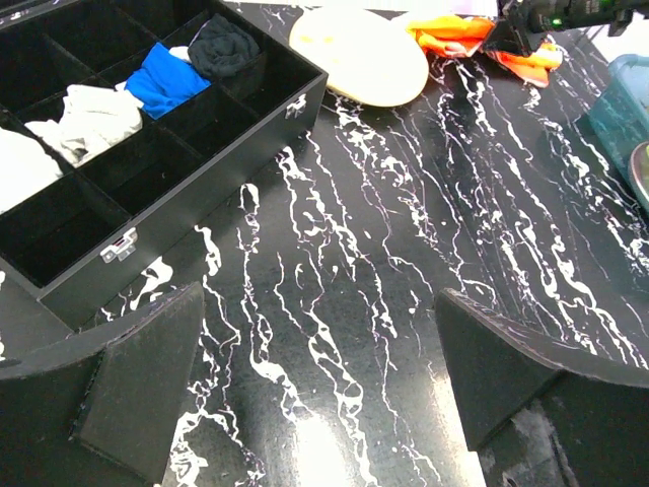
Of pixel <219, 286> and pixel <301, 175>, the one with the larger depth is pixel <301, 175>.
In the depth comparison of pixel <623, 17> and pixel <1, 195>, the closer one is pixel <1, 195>.
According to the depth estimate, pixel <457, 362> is 0.125 m from the camera.
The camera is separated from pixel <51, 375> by 0.065 m.
